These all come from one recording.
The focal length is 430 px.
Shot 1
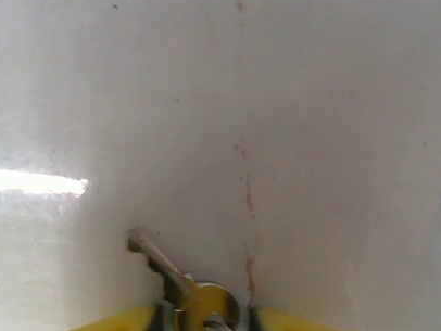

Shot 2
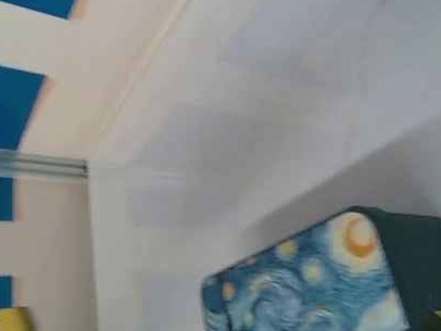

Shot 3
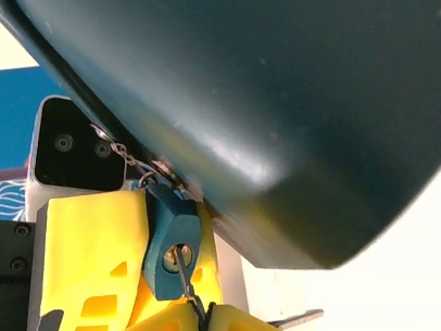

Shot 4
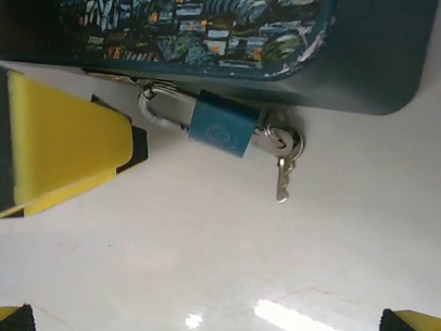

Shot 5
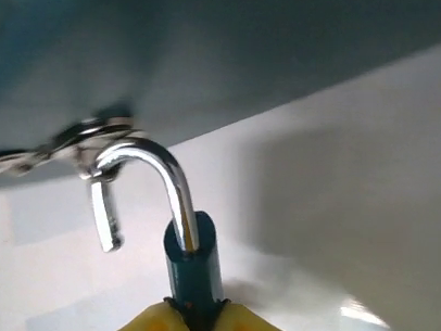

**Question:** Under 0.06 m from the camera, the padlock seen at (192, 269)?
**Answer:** No.

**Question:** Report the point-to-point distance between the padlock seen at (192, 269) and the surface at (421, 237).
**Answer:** Close to 0.045 m.

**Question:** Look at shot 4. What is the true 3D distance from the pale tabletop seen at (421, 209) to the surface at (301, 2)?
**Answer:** It comes to 0.088 m.

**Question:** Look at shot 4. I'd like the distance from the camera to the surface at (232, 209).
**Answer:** Roughly 0.192 m from the viewpoint.

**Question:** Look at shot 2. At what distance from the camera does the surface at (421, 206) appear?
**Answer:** Around 0.278 m.

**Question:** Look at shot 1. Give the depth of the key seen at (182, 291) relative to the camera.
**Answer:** Its depth is about 0.087 m.

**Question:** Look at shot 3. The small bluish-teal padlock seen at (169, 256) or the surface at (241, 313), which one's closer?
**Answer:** The surface at (241, 313) is in front.

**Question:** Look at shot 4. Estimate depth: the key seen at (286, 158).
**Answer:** 0.176 m or so.

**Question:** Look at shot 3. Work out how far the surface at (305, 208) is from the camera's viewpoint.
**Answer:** Estimated at 0.048 m.

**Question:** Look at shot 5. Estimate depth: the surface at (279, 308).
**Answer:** Looks like 0.114 m.

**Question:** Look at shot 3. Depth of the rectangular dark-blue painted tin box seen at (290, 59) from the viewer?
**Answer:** That's 0.045 m.

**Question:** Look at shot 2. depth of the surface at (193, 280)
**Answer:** The camera is 0.490 m from the surface at (193, 280).

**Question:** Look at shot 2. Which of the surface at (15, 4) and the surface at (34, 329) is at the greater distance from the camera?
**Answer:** The surface at (15, 4) is further away.

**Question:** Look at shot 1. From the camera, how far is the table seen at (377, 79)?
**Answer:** Close to 0.075 m.

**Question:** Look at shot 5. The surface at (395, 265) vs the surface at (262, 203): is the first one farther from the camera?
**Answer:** No.

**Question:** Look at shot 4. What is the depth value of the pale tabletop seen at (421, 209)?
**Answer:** Somewhere near 0.145 m.

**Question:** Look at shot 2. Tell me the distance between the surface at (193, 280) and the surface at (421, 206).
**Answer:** approx 0.286 m

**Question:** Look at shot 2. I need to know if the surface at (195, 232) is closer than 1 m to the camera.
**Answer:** Yes.

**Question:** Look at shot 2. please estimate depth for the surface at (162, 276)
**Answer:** It's about 0.555 m away.

